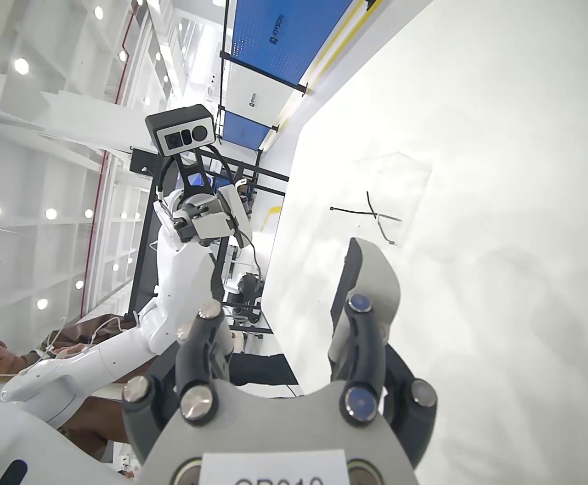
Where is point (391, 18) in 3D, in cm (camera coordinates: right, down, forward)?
(64.0, -138.3, 120.8)

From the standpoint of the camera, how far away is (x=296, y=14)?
160.9 cm

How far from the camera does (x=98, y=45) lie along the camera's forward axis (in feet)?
9.692

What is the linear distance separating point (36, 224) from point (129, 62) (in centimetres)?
308.5

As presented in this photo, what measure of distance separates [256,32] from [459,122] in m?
2.385

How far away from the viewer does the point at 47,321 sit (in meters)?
3.387

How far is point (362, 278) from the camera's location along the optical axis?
9.0 cm

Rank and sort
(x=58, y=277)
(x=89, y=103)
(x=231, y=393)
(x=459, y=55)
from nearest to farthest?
(x=231, y=393)
(x=459, y=55)
(x=89, y=103)
(x=58, y=277)

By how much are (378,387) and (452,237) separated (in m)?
0.184

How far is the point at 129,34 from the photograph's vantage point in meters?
3.423

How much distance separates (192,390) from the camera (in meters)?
0.060

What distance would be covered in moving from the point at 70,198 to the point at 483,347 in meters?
4.854

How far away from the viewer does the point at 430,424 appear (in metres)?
0.061

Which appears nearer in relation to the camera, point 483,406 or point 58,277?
point 483,406

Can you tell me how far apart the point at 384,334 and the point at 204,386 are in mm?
60

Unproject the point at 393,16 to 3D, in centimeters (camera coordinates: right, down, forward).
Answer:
(64.6, -137.8, 119.1)

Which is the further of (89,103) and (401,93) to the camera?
(89,103)

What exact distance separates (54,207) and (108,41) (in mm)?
2685

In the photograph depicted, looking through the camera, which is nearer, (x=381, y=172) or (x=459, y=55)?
(x=459, y=55)

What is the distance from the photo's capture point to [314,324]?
1.299ft

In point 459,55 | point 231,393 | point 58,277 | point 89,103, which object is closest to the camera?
point 231,393

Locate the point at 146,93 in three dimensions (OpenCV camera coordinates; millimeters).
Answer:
(-2746, -3002, 4172)

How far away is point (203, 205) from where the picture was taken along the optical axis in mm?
238
